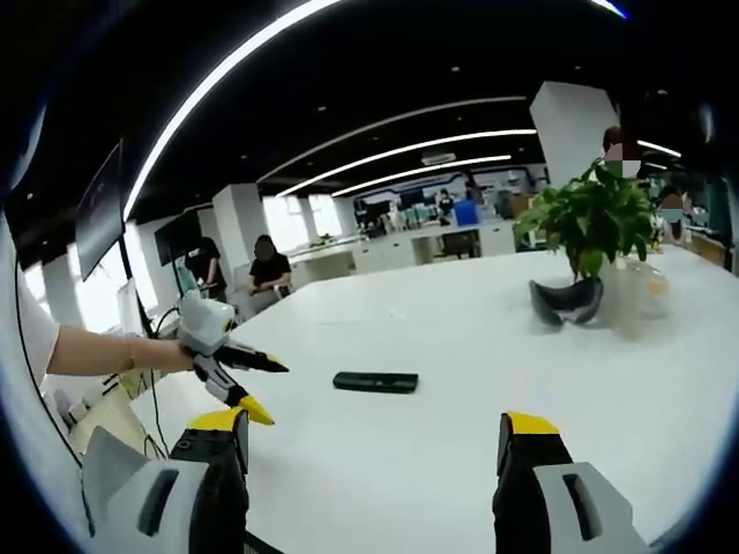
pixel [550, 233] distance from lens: 43 cm
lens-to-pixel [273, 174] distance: 358 cm
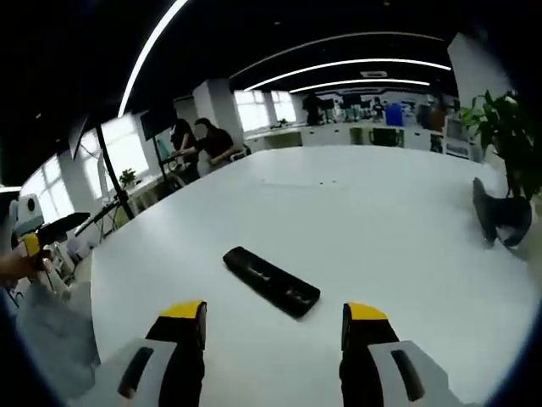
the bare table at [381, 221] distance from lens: 26 cm
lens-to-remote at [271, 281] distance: 20 cm
